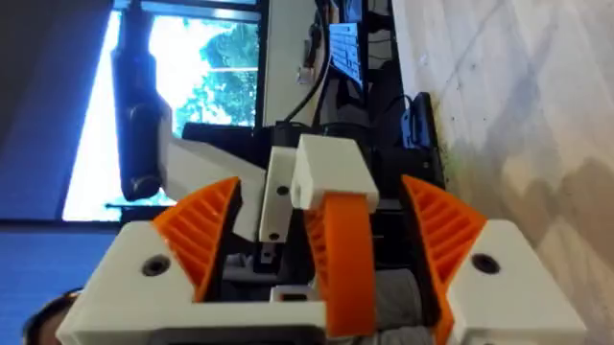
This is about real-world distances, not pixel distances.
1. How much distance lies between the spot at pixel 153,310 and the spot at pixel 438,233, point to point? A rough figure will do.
I get 10 cm.
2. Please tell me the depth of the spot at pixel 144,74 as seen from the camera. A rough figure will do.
Somewhere near 24 cm.
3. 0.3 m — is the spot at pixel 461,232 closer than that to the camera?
Yes
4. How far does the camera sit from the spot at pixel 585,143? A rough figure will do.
22 cm from the camera.
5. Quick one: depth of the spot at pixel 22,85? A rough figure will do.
About 229 cm.
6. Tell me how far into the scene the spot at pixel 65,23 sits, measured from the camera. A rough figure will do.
It's about 258 cm away.
